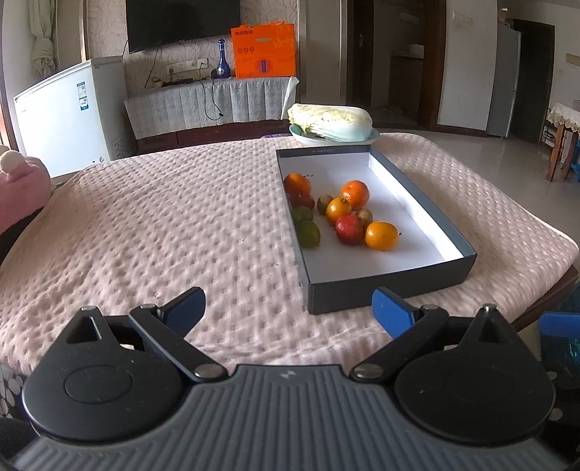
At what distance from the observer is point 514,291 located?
0.671 feet

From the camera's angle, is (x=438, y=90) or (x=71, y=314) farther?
(x=438, y=90)

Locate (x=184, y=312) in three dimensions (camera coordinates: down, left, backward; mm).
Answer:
(40, 50, -117)

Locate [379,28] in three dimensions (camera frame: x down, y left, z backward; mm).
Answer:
(-2561, -1152, -2646)

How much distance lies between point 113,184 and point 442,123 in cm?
288.0

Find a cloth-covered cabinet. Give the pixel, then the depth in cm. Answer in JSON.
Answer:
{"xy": [210, 101], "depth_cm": 162.0}

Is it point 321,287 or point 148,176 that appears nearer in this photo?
point 321,287

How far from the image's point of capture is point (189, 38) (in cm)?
159.2

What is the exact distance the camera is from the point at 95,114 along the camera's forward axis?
1.31 meters

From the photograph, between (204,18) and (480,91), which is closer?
(204,18)

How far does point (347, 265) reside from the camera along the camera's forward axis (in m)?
0.28

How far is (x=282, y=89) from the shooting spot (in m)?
1.64

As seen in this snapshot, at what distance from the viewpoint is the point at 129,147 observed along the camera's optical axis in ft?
5.90

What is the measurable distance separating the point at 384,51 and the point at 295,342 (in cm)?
378.4

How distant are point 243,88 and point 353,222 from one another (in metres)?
1.64

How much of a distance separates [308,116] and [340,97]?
1.78 metres

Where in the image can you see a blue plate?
(333, 142)

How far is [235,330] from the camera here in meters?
0.22

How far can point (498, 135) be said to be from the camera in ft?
8.27

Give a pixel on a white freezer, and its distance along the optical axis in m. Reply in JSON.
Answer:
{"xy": [69, 116], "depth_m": 1.245}

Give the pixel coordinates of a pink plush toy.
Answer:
[18, 180]

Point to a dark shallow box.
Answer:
[388,286]
